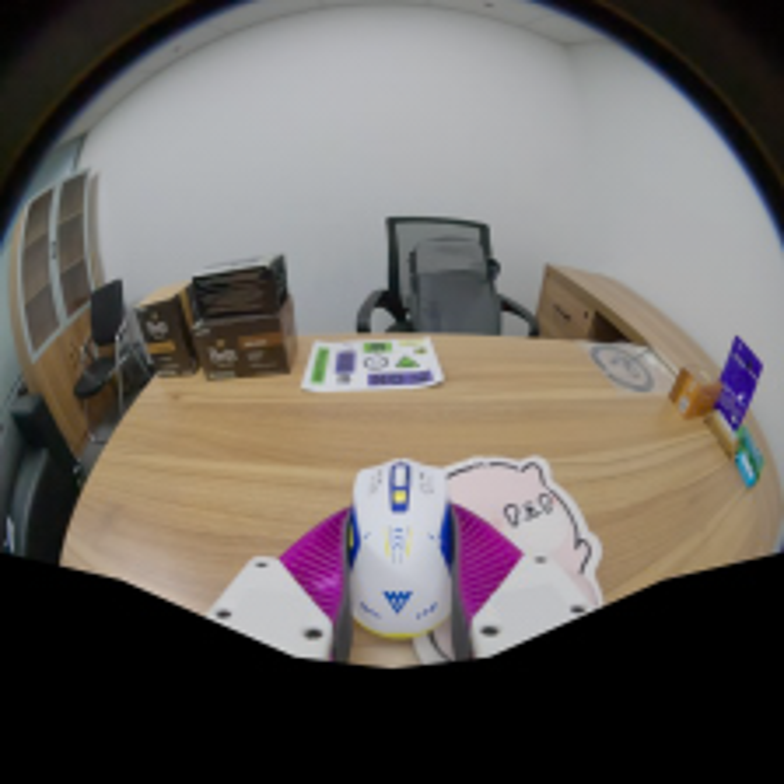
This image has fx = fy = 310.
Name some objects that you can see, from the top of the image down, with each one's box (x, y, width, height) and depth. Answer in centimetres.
1. black office chair: [357, 217, 182, 119], 104.2 cm
2. black box: [192, 256, 95, 62], 37.2 cm
3. wooden cabinet: [536, 266, 90, 77], 107.8 cm
4. brown cardboard box: [133, 284, 67, 90], 37.9 cm
5. brown cardboard box: [192, 298, 106, 84], 41.2 cm
6. white sticker sheet: [301, 336, 143, 56], 48.1 cm
7. pink cartoon mouse pad: [413, 455, 189, 210], 27.6 cm

